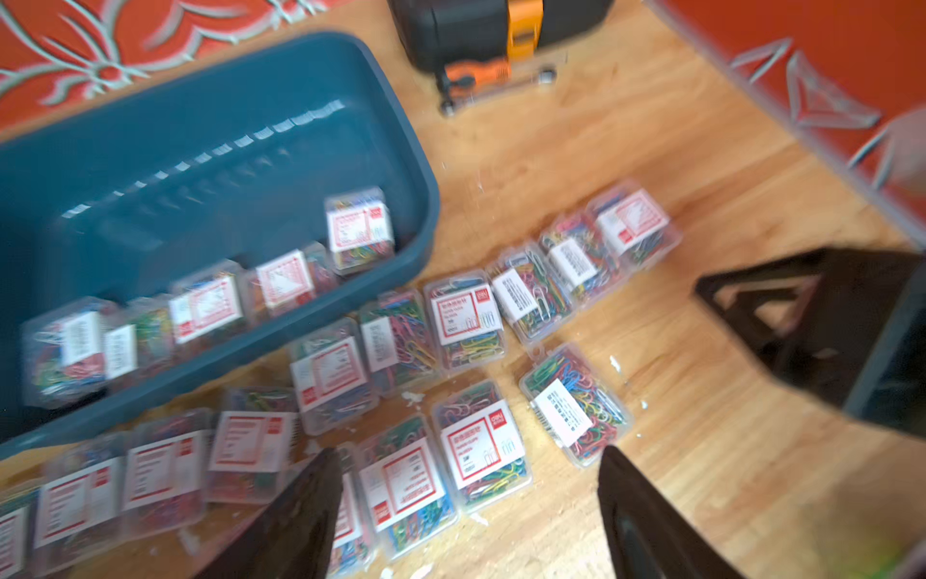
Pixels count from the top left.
How far is it, along the gripper's heading, from the fingertips to the dark teal plastic tray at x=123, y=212?
a. 1285 mm
b. 247 mm
c. 742 mm
d. 428 mm
b.
I need to center on the dark teal plastic tray. Shift left or right?
a. right
b. left
b.
In the gripper's frame of reference, is the dark teal plastic tray up or down from the jaws' axis, and how much?
1 mm up
